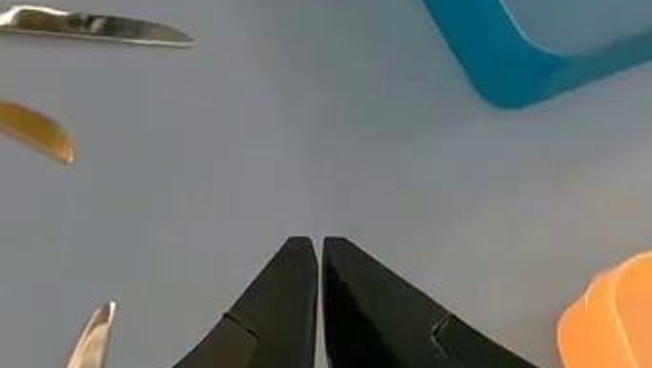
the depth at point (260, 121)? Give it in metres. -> 0.313
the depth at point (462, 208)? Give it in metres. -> 0.308
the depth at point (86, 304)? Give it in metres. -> 0.274
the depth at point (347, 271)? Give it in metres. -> 0.092
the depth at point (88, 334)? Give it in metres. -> 0.269
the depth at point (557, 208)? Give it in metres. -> 0.312
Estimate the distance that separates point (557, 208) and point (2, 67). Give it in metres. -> 0.290
